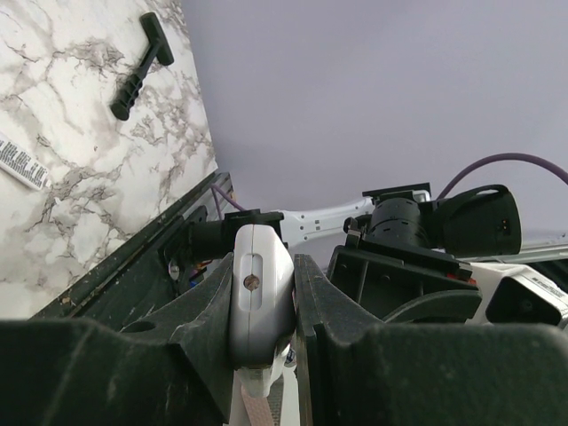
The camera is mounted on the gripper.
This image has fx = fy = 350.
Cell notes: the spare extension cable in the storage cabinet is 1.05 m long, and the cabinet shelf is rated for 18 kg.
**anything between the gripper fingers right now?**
Yes, there's a smooth white rounded object with a small brownish round spot on it between the black fingers.

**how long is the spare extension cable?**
The spare extension cable is 1.05 m long.

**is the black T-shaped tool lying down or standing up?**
It's lying down on the marble-patterned surface.

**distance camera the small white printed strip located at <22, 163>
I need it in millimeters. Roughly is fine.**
261

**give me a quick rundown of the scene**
The view shows a marble-patterned surface on the left with a black T-shaped tool and part of a white printed strip on it. Black gripper fingers with a white rounded piece between them fill the bottom. A white and black robot arm with a purple cable is on the right, in front of a plain grey backdrop.

